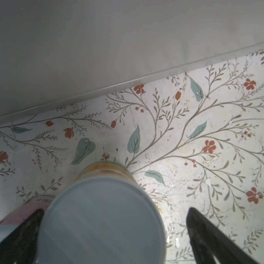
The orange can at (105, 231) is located 1.2 centimeters from the end effector's fingertips.
